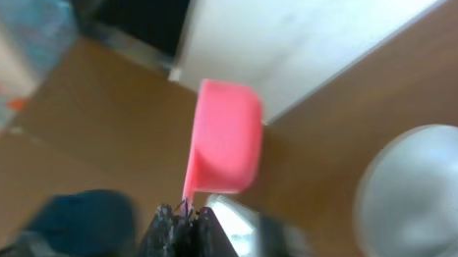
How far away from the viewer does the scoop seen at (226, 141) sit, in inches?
4.3 inches

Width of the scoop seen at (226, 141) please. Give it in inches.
1.0 inches

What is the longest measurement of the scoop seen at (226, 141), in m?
0.039 meters

